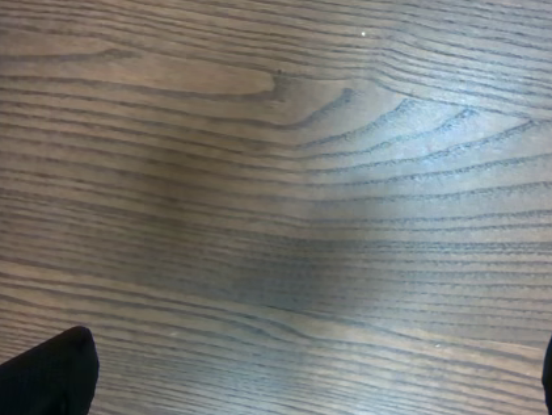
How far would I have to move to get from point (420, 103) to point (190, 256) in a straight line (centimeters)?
approximately 14.5 cm
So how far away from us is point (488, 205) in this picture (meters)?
approximately 0.214 m
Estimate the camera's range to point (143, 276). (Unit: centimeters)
approximately 24.0 cm
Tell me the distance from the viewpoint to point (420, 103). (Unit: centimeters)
approximately 21.0 cm
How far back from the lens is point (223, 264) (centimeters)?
approximately 23.4 cm
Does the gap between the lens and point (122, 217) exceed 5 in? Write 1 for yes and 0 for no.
1
